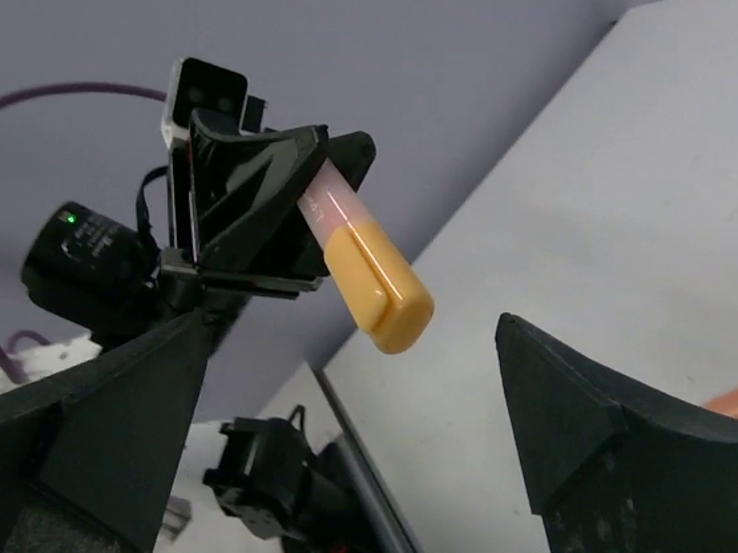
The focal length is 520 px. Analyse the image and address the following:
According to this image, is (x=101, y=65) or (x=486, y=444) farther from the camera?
(x=101, y=65)

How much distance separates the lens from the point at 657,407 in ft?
0.271

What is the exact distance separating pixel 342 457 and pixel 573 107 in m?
0.544

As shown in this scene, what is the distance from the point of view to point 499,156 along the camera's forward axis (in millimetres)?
810

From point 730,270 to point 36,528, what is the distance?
17.88 inches

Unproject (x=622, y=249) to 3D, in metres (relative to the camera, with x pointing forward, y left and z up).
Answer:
(0.484, -0.237, 0.026)

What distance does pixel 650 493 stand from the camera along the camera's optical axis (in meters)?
0.068

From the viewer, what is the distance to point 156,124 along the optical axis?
0.630 metres

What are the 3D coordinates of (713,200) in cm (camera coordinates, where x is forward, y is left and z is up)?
(44.3, -29.7, 6.6)

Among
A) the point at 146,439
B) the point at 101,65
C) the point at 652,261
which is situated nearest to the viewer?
the point at 146,439

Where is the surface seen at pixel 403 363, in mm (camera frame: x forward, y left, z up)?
(623, -41, -103)

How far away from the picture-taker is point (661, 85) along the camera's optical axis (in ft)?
1.946

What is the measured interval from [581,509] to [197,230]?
7.89 inches

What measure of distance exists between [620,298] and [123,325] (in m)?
0.391

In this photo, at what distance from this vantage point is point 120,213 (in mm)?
637

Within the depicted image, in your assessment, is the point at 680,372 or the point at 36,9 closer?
the point at 680,372

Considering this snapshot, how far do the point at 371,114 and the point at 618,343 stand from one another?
18.00 inches

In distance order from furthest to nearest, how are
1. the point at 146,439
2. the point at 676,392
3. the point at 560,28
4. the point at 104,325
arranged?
the point at 560,28, the point at 676,392, the point at 104,325, the point at 146,439

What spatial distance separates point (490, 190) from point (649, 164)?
232 mm

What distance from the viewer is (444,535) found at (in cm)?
43.3

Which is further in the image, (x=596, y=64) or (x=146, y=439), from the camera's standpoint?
(x=596, y=64)

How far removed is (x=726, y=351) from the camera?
35.9 cm

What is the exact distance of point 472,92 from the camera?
0.767m
